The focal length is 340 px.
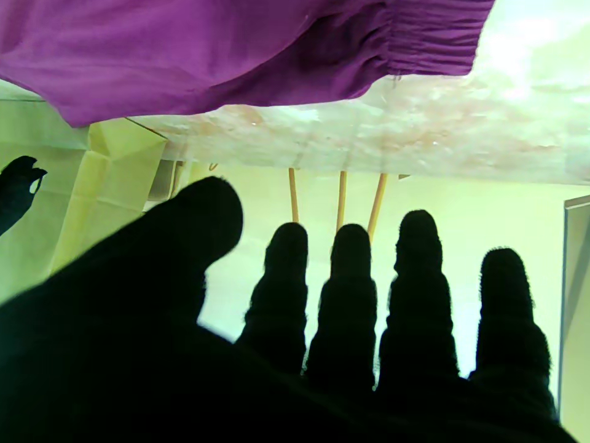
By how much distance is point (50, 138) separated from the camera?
429 mm

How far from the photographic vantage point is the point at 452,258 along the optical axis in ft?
1.422

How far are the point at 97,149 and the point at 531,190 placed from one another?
53.0 cm

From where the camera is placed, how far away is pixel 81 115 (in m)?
0.387

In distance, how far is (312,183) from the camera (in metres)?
0.554

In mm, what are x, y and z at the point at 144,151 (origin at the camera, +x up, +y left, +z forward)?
(99, 209, 494)

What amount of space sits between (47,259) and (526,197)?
0.557 m

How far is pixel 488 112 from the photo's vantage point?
24.4cm

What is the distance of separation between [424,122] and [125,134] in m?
0.377

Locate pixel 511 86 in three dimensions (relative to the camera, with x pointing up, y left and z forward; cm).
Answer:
(8.8, -14.1, 20.4)

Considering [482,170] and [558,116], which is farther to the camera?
[482,170]

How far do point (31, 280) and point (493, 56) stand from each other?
1.552 feet

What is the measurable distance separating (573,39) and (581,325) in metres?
0.348

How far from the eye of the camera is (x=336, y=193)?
1.743 feet

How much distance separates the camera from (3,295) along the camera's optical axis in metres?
0.393

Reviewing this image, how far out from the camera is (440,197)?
0.444 metres

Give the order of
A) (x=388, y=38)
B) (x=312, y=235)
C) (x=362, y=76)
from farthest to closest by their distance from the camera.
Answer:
(x=312, y=235)
(x=362, y=76)
(x=388, y=38)

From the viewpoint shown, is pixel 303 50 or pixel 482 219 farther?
pixel 482 219

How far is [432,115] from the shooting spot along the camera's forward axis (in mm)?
269

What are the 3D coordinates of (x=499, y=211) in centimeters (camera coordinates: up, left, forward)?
(1.3, -26.4, 40.5)

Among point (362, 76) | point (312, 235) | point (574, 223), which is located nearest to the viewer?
point (362, 76)

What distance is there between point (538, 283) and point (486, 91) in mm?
285
